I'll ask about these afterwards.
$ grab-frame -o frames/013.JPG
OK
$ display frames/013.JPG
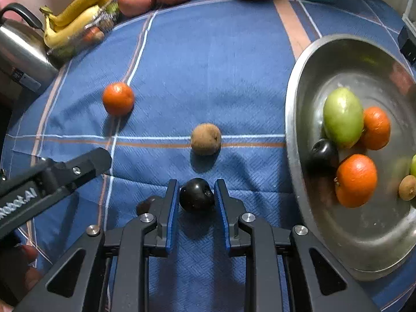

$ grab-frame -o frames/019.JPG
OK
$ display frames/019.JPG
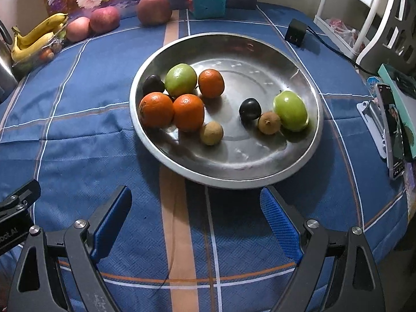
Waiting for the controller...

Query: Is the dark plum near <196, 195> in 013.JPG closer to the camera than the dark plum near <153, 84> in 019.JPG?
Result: yes
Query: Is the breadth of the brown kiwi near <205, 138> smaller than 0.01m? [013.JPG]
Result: no
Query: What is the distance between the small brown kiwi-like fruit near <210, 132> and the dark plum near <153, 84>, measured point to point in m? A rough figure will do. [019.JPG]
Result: approx. 0.09m
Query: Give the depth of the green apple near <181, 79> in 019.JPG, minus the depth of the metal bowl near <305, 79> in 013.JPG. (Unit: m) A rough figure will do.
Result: 0.08m
